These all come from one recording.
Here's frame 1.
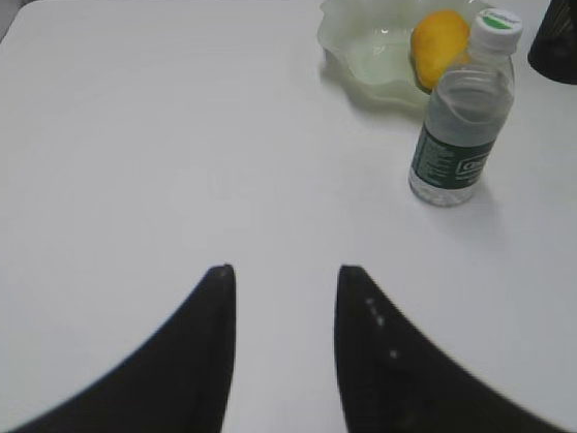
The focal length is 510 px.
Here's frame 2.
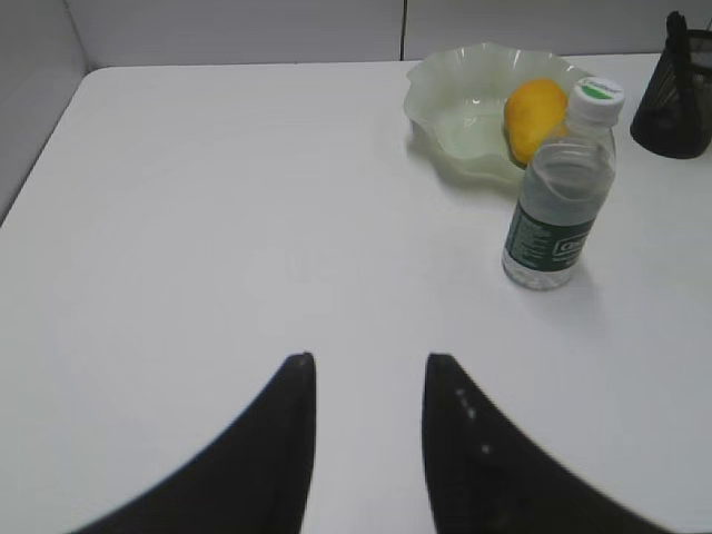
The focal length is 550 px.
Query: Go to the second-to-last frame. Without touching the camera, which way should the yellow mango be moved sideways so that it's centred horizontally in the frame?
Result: Left
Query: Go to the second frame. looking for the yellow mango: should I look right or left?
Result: Right
